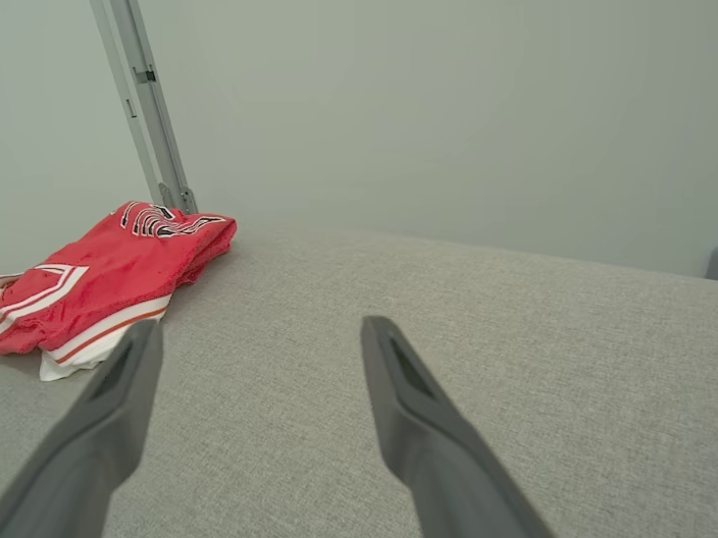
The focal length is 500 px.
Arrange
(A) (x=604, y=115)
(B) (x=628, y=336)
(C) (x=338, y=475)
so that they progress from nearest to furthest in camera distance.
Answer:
(C) (x=338, y=475), (B) (x=628, y=336), (A) (x=604, y=115)

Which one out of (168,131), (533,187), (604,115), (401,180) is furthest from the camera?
(168,131)

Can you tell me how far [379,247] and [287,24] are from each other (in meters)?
0.521

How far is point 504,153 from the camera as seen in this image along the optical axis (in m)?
0.787

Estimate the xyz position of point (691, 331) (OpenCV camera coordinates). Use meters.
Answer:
(0.205, 0.040, 0.360)

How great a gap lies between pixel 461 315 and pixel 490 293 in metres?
0.038

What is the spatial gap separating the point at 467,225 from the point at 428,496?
2.667 ft

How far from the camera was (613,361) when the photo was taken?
0.335 metres

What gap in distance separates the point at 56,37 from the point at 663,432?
0.959 metres

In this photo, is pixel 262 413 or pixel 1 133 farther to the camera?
pixel 1 133

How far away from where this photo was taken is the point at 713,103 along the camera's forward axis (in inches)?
25.81

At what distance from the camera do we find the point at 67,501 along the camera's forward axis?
0.194ft

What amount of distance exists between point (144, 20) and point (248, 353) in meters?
0.884

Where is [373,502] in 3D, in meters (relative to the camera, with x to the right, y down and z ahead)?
(0.008, 0.118, 0.256)

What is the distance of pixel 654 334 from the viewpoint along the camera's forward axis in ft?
1.178

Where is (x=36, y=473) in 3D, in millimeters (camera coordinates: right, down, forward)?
(-44, 29, 61)

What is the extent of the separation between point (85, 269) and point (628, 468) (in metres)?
0.417

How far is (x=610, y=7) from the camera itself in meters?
0.654

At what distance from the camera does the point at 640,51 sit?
662 mm

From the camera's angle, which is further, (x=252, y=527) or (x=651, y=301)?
(x=651, y=301)

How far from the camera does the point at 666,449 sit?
276mm

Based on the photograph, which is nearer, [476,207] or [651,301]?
[651,301]

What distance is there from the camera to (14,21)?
71.5 centimetres
